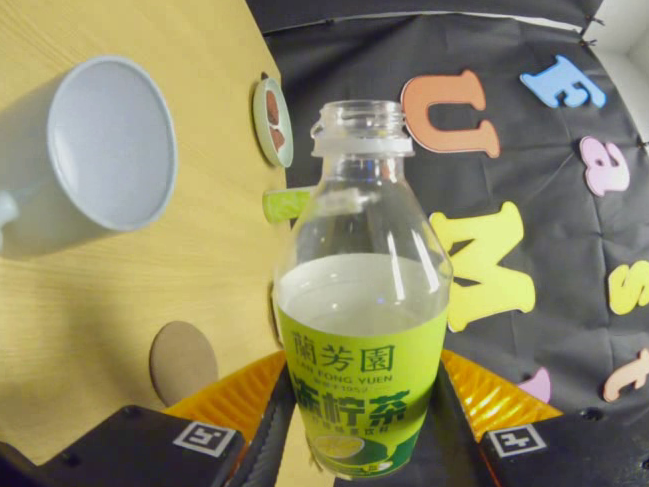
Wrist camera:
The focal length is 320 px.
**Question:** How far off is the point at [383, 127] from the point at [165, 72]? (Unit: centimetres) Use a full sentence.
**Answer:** A string stretched from the point at [165, 72] to the point at [383, 127] would measure 32.8 centimetres.

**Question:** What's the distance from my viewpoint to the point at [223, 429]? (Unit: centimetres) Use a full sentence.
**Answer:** The point at [223, 429] is at a depth of 7.3 centimetres.

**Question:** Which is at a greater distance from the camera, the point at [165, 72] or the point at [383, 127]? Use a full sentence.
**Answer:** For the point at [165, 72] versus the point at [383, 127], the deeper object is the point at [165, 72].

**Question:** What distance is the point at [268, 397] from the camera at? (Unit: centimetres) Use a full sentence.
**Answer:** The z-distance from the camera to the point at [268, 397] is 10.3 centimetres.

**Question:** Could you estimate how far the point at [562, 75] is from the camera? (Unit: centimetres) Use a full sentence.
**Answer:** The camera depth at the point at [562, 75] is 77.3 centimetres.

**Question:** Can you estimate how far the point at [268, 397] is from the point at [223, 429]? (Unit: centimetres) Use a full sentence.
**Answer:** The segment joining the point at [223, 429] and the point at [268, 397] has a length of 3.1 centimetres.

